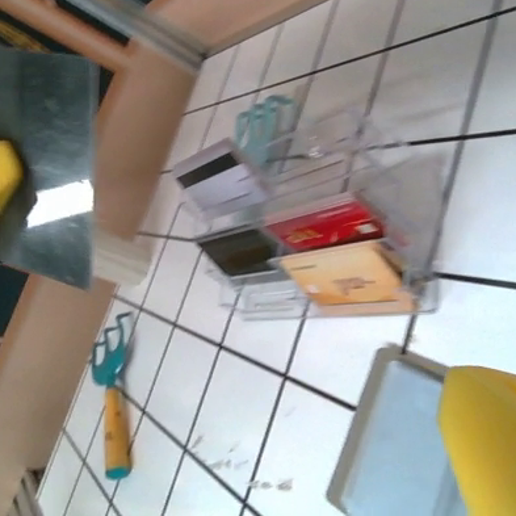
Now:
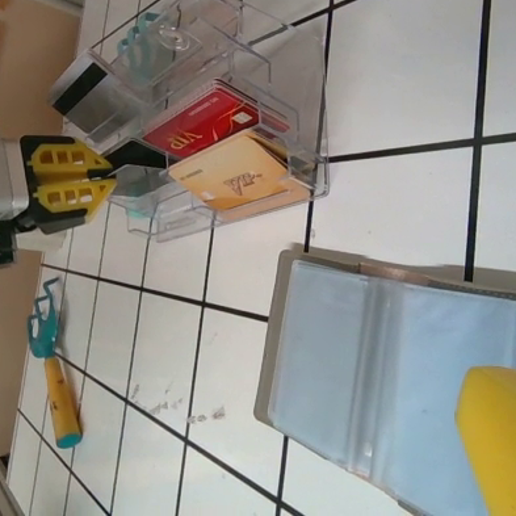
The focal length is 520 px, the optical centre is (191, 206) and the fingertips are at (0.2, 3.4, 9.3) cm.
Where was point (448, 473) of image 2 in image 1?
out of view
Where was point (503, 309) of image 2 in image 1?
out of view
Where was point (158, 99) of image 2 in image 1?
[282, 192]
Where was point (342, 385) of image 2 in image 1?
[425, 492]
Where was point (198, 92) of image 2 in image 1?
[332, 200]
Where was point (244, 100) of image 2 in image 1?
[374, 215]
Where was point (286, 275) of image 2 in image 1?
[381, 371]
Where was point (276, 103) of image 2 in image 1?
[401, 221]
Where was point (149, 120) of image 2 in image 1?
[272, 211]
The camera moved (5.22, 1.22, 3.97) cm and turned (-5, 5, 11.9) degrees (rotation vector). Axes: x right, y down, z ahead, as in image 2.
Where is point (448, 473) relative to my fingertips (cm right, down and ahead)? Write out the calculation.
Match in image 1: out of view, so can't triangulate
Estimated depth ≈ 21.0 cm
Right of the camera ≈ 10.5 cm
Down from the camera ≈ 10.9 cm
Offset = (right, down, depth) − fingertips = (10.5, 10.9, 21.0) − (0.2, 3.4, 9.3) = (10.3, 7.5, 11.7) cm
If I closed now, would that point be between the fingertips? no
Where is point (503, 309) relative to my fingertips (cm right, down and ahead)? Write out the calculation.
Match in image 1: out of view, so can't triangulate
Estimated depth ≈ 20.1 cm
Right of the camera = (x − centre x) × depth ÷ focal length = (503 − 191) × 20.1 ÷ 520 = 12.1 cm
Down from the camera = (y − centre y) × depth ÷ focal length = (309 − 206) × 20.1 ÷ 520 = 4.0 cm
Offset = (right, down, depth) − fingertips = (12.1, 4.0, 20.1) − (0.2, 3.4, 9.3) = (11.9, 0.6, 10.8) cm
If I closed now, would that point be between the fingertips? no
